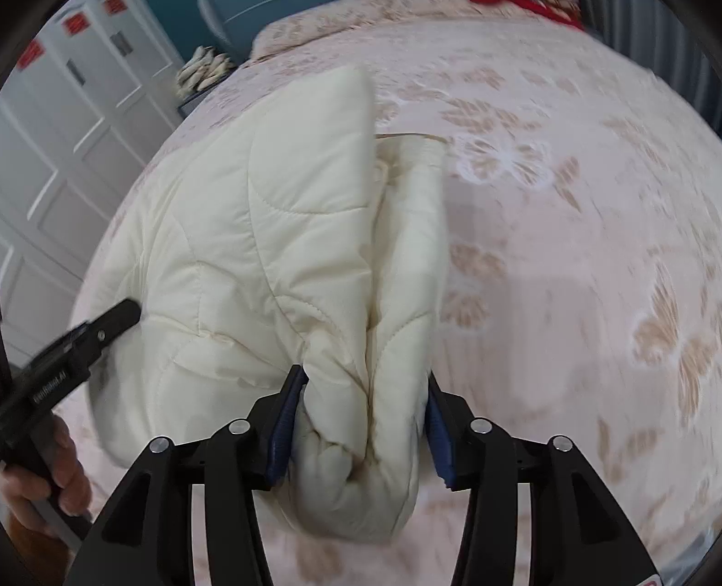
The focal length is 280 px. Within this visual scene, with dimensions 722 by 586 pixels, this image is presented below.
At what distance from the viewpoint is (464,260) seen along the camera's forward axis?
19.9 centimetres

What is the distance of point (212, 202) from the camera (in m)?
0.123

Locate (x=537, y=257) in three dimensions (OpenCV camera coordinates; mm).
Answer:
(132, -28, 182)

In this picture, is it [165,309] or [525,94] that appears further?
[525,94]

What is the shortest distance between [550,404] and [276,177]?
194mm

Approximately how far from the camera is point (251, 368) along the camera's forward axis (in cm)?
11.4

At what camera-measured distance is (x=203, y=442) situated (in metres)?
0.071

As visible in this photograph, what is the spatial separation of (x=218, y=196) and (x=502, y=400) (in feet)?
0.637

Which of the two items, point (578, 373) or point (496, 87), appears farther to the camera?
point (496, 87)

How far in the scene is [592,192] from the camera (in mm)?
192

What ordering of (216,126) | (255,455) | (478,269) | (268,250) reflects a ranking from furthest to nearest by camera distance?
1. (216,126)
2. (478,269)
3. (268,250)
4. (255,455)

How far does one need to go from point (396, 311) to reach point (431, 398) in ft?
0.110

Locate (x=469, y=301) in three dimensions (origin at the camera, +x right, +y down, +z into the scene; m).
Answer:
(0.074, 0.006, 0.183)

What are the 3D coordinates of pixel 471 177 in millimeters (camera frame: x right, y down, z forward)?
(103, -109, 237)

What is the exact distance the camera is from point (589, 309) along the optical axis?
0.152m

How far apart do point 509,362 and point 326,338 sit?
12.1 cm

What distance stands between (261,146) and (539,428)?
217 mm

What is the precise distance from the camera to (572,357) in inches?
5.62

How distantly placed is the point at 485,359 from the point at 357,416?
0.105 m

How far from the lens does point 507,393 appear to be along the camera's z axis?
148 millimetres

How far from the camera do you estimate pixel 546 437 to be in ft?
0.415

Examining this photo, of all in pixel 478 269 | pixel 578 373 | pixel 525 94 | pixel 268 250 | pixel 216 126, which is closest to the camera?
pixel 268 250

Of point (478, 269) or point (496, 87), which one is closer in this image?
point (478, 269)
